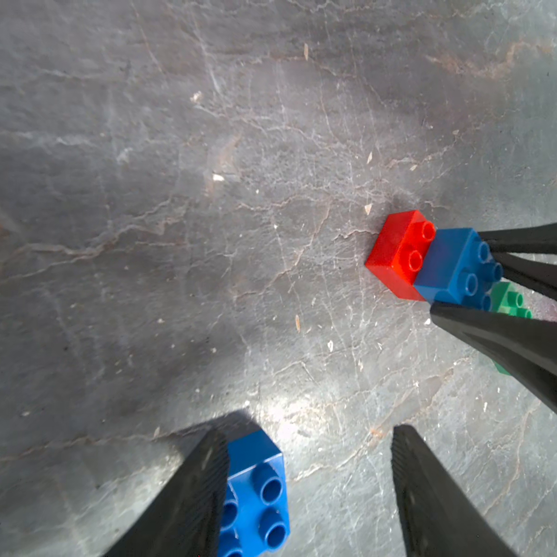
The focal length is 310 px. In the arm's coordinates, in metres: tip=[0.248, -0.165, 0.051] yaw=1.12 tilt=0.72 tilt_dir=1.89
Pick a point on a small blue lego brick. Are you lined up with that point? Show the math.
Small blue lego brick: at (255, 530)
Going straight down, the gripper lands at: (254, 401)
Gap right in the image ≈ -0.008 m
Gap up in the image ≈ -0.035 m
Image right, in the arm's axes = (cos(yaw), sin(yaw)) = (cos(1.12), sin(1.12)) = (0.436, 0.900)
Image up, in the arm's axes = (-sin(yaw), cos(yaw)) = (-0.900, 0.436)
Move = gap right × image right + gap up × image up = -0.008 × (0.436, 0.900) + (-0.035) × (-0.900, 0.436) = (0.028, -0.022) m
New position = tip + move = (0.248, -0.165) + (0.028, -0.022) = (0.276, -0.187) m
Length of the move = √(0.028² + (-0.022)²) = 0.036 m
Lined up (within 0.02 m)? 0.036 ≥ 0.02, so no
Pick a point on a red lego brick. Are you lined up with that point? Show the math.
Red lego brick: at (404, 240)
Going straight down, the gripper lands at: (254, 401)
Gap right in the image ≈ 0.067 m
Gap up in the image ≈ 0.065 m
Image right, in the arm's axes = (cos(yaw), sin(yaw)) = (cos(1.12), sin(1.12)) = (0.436, 0.900)
Image up, in the arm's axes = (-sin(yaw), cos(yaw)) = (-0.900, 0.436)
Move = gap right × image right + gap up × image up = 0.067 × (0.436, 0.900) + 0.065 × (-0.900, 0.436) = (-0.029, 0.089) m
New position = tip + move = (0.248, -0.165) + (-0.029, 0.089) = (0.219, -0.076) m
Length of the move = √((-0.029)² + 0.089²) = 0.094 m
Lined up (within 0.02 m)? 0.094 ≥ 0.02, so no
